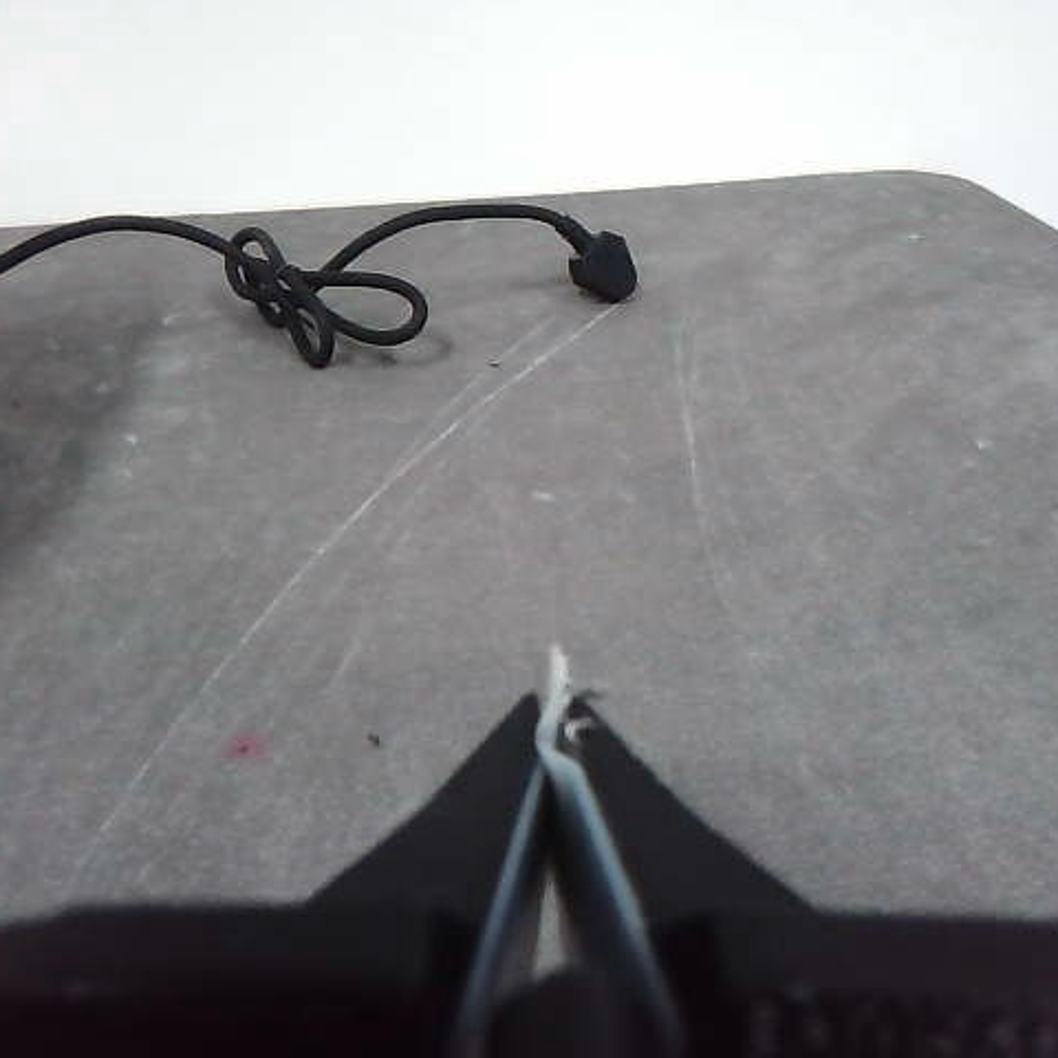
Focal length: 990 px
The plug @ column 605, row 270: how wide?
about 3.5 centimeters
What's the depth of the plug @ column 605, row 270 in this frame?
about 54.9 centimeters
